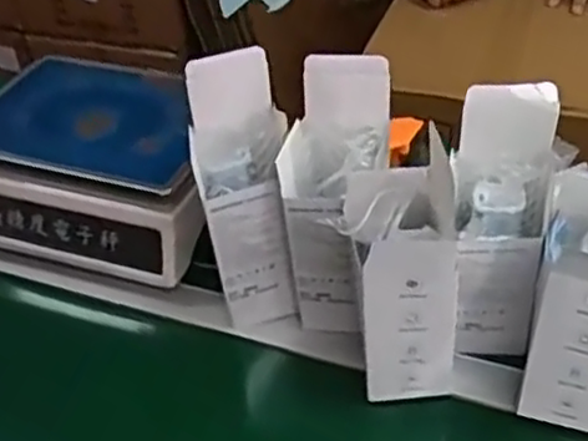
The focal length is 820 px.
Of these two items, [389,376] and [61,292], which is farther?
[61,292]

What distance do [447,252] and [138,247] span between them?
34.1 cm

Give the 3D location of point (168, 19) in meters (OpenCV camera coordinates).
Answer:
(-0.244, -0.392, 1.611)

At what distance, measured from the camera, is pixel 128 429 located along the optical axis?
869 millimetres

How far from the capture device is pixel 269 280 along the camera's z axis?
0.744 metres

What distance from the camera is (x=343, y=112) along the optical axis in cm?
67.6

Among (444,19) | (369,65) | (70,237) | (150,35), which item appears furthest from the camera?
(150,35)

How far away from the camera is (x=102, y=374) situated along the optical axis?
2.837 feet

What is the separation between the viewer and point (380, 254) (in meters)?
0.591

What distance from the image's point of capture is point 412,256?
0.587m

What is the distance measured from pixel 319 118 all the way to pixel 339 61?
51 mm

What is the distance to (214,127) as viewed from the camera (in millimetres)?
694

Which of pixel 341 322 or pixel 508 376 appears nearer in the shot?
pixel 508 376

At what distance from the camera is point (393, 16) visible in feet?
3.950

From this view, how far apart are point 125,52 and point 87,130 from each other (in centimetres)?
91.8

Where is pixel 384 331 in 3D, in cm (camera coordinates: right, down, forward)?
(7.0, 8.7, 63.9)

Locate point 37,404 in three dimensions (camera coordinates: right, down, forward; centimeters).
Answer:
(-27.5, 19.8, 89.3)

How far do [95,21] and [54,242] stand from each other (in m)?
0.939

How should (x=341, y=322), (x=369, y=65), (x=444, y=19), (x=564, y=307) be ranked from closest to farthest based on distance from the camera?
(x=564, y=307) → (x=369, y=65) → (x=341, y=322) → (x=444, y=19)

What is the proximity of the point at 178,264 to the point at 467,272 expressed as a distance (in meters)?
0.290

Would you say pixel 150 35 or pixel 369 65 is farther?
pixel 150 35

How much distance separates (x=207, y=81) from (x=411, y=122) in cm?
31.4

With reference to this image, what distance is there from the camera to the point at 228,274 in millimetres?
723
